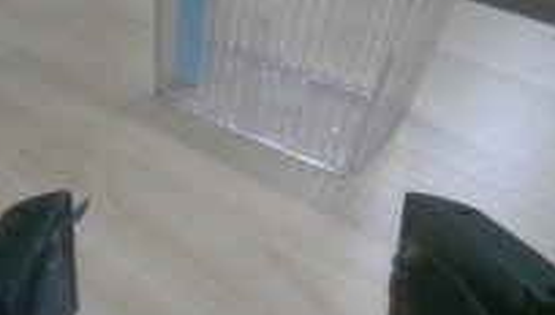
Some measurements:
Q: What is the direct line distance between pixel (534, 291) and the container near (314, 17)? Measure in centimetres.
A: They're about 15.3cm apart.
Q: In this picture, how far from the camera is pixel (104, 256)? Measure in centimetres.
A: I'd say 17.7cm.
